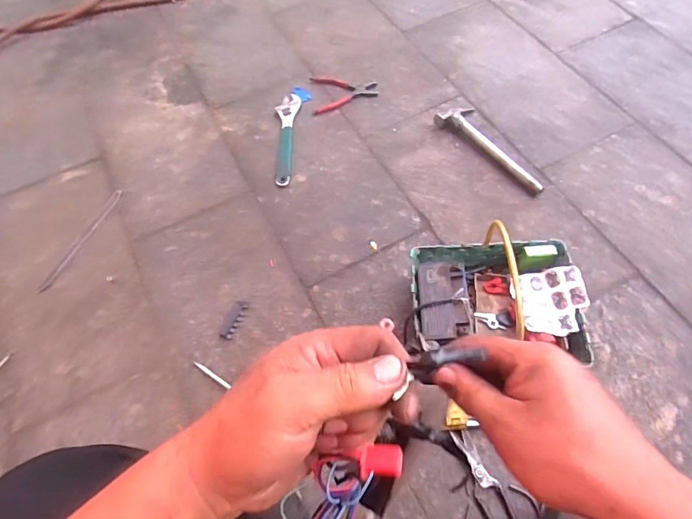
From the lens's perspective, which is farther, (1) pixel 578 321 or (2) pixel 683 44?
(2) pixel 683 44

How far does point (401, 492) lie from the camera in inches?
27.72

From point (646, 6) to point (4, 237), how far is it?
1880 millimetres

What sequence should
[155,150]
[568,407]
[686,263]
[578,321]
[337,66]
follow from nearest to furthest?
[568,407]
[578,321]
[686,263]
[155,150]
[337,66]

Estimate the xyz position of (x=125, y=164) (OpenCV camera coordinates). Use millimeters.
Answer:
(-556, -239, 1083)

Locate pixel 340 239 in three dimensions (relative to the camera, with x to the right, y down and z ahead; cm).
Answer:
(-1.2, -4.4, 94.2)

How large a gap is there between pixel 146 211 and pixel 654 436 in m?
1.116

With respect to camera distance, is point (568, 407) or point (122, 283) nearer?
point (568, 407)

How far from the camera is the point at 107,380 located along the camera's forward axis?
827 millimetres

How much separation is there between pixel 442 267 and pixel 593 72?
809mm

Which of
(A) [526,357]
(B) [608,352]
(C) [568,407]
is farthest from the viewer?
(B) [608,352]

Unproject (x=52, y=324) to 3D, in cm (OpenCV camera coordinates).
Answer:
(-61.2, 13.6, 89.4)

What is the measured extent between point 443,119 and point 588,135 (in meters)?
0.354

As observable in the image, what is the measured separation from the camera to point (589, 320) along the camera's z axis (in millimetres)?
829

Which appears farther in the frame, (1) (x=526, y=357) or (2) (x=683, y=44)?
(2) (x=683, y=44)

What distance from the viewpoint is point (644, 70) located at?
115.1 centimetres

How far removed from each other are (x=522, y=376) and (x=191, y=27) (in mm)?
1525

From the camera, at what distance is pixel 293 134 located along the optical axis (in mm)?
1110

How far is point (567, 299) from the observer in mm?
734

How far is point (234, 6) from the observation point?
1.413 meters

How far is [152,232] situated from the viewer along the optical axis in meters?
0.980

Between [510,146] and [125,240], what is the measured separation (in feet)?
3.065

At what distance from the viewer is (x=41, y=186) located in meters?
1.092
